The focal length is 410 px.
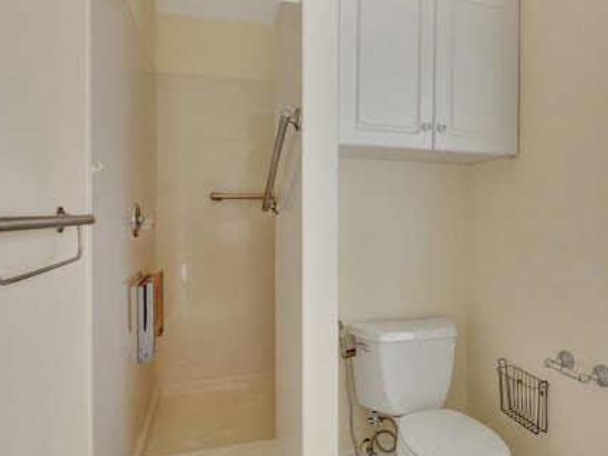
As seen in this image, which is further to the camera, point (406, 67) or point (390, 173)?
point (390, 173)

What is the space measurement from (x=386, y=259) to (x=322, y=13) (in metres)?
1.05

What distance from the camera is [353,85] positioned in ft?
4.87

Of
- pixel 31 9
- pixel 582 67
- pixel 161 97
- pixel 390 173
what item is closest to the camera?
pixel 31 9

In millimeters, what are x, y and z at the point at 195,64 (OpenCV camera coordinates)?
(-657, -1026, 2651)

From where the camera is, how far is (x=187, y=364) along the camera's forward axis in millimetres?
2710

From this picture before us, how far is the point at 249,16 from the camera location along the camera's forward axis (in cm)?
266

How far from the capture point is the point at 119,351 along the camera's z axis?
165 centimetres

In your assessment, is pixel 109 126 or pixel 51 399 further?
pixel 109 126

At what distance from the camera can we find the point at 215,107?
2.68m

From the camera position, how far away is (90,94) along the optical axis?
125 centimetres

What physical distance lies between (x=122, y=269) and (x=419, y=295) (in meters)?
1.26

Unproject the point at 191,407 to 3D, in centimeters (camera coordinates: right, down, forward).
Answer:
(-63, 103, 253)

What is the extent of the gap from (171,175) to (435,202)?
1624 millimetres

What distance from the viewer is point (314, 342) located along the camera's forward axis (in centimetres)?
140

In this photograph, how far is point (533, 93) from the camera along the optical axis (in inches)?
59.5

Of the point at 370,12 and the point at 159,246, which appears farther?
the point at 159,246

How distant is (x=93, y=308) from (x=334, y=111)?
954 mm

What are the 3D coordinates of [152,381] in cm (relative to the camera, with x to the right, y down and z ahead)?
(-84, 86, 250)

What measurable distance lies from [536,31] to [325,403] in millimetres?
1587

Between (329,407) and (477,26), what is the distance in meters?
1.53

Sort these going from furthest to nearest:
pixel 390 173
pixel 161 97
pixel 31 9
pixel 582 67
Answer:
pixel 161 97, pixel 390 173, pixel 582 67, pixel 31 9

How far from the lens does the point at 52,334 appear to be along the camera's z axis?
1143 millimetres
